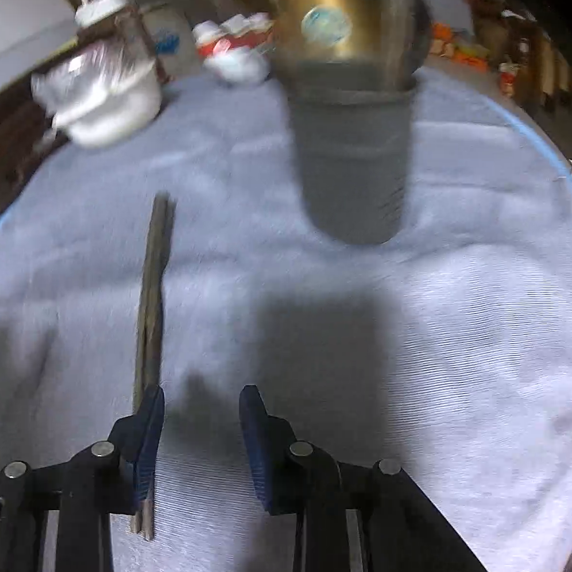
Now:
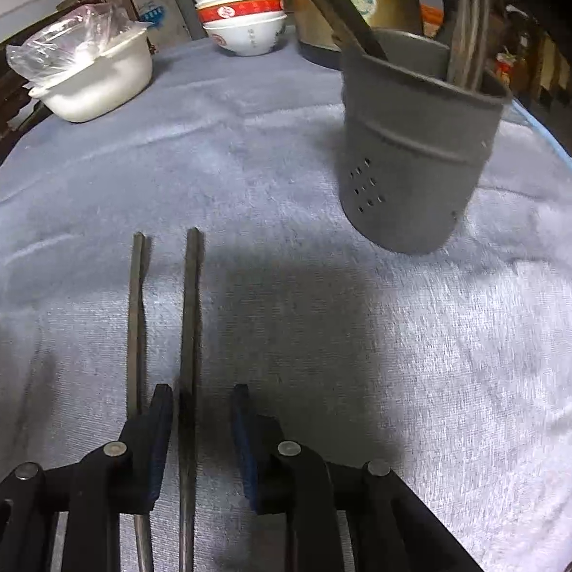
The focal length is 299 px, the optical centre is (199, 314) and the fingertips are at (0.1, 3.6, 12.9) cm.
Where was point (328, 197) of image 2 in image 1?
[295, 205]
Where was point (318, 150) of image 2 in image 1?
[289, 167]
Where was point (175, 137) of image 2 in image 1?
[174, 163]
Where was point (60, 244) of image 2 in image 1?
[75, 253]
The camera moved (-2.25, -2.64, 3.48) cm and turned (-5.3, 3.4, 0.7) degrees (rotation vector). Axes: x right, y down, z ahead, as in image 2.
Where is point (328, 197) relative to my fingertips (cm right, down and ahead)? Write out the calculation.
In image 1: (295, 205)
Lens distortion: too large to triangulate
Depth by eye ~ 15.8 cm
Right of the camera ~ 7.8 cm
Down from the camera ~ -7.1 cm
From the fingertips = (right, down, depth) - fingertips = (7.8, -7.1, 15.8) - (0.1, 3.6, 12.9) = (7.7, -10.7, 2.9) cm
Between the fingers? no
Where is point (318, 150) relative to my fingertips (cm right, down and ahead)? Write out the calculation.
In image 1: (289, 167)
Lens distortion: too large to triangulate
Depth by eye ~ 17.6 cm
Right of the camera ~ 8.5 cm
Down from the camera ~ -11.7 cm
From the fingertips = (right, down, depth) - fingertips = (8.5, -11.7, 17.6) - (0.1, 3.6, 12.9) = (8.4, -15.3, 4.7) cm
Between the fingers? no
